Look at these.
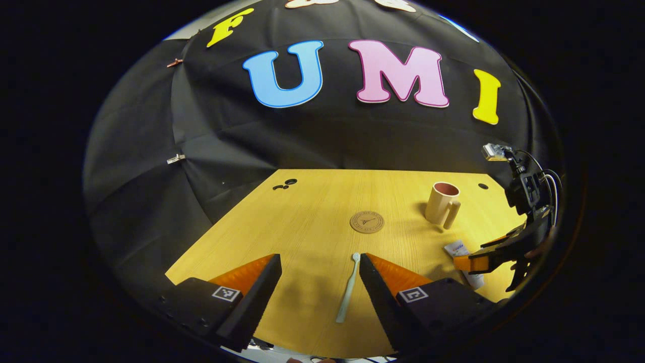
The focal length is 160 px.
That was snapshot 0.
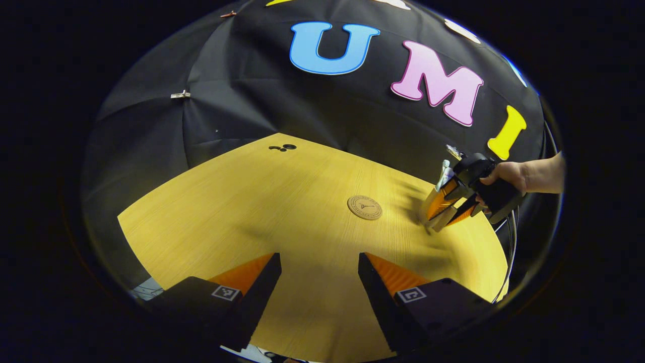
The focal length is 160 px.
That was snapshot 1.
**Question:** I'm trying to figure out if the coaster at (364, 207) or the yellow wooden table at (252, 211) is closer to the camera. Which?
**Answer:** The yellow wooden table.

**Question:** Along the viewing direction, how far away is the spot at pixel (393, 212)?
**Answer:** About 376 millimetres.

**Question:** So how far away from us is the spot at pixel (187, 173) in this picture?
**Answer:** About 306 millimetres.

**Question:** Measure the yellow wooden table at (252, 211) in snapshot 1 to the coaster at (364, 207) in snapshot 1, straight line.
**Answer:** About 244 millimetres.

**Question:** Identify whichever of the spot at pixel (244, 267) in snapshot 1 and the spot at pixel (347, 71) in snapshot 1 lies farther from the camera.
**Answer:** The spot at pixel (347, 71) in snapshot 1.

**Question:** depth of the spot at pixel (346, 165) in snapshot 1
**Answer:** About 546 millimetres.

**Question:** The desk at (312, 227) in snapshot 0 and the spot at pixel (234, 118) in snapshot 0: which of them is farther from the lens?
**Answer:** The spot at pixel (234, 118) in snapshot 0.

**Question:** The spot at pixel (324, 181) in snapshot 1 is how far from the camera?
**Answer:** About 425 millimetres.

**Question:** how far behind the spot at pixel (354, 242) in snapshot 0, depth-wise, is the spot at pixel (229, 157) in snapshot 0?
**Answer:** About 327 millimetres.

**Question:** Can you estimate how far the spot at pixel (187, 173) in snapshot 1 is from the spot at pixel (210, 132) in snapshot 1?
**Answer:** About 355 millimetres.

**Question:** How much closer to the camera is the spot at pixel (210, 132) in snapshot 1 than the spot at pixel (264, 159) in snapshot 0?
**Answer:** 176 millimetres.

